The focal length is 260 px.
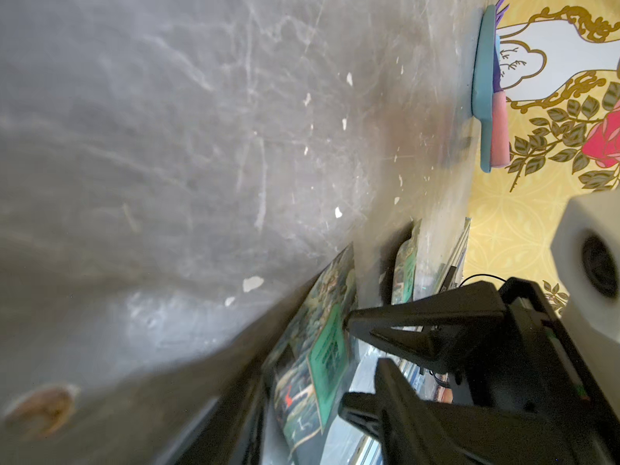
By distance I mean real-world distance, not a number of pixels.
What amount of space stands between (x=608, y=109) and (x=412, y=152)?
0.54m

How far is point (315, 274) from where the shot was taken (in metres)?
0.12

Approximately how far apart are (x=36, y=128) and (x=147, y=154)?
0.65 inches

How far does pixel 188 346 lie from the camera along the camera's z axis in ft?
0.24

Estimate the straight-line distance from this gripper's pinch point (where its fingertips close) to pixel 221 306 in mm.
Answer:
44

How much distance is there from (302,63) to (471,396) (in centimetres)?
17.5

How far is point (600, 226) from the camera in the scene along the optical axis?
6.8 cm

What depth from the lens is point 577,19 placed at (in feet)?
1.39

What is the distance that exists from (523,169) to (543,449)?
2.032 feet

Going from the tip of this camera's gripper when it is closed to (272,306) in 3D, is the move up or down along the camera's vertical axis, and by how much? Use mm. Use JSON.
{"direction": "up", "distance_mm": 22}

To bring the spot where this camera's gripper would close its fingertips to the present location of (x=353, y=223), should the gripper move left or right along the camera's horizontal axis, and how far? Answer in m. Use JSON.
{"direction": "right", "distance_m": 0.021}

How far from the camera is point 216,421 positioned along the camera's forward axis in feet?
0.22

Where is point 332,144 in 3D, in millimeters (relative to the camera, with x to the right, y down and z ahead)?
(10, -36, 111)

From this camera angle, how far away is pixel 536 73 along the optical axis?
47.8 cm

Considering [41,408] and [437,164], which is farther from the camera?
[437,164]

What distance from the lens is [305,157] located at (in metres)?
0.10

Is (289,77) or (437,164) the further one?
(437,164)

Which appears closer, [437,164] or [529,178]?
[437,164]

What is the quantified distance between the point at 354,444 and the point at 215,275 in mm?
204

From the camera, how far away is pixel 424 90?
0.20 m

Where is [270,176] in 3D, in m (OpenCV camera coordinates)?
(-0.013, -0.017, 0.087)

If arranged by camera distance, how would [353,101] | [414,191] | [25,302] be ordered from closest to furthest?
1. [25,302]
2. [353,101]
3. [414,191]

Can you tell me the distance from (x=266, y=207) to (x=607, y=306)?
0.10 meters

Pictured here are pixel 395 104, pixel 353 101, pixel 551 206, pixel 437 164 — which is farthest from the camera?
pixel 551 206

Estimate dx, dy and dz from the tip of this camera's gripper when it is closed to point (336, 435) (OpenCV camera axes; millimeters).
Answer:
(14, 77, 77)

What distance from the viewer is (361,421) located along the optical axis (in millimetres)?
117

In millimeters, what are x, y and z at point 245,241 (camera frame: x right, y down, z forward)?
(-20, 3, 83)
